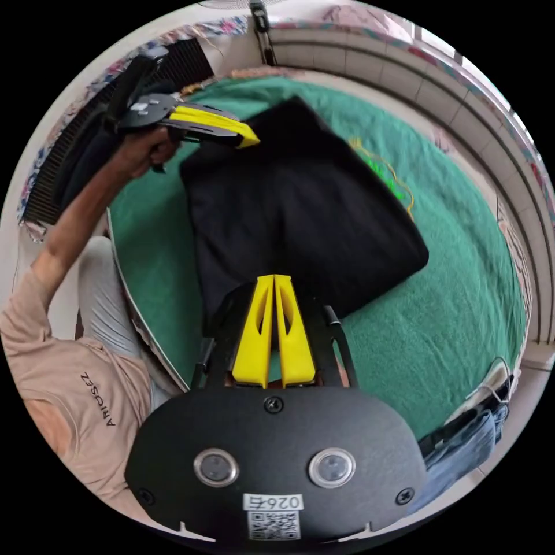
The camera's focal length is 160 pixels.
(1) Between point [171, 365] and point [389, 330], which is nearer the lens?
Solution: Point [389, 330].
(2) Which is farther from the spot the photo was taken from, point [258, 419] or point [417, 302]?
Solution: Point [417, 302].
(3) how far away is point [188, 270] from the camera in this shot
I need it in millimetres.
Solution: 307 millimeters.
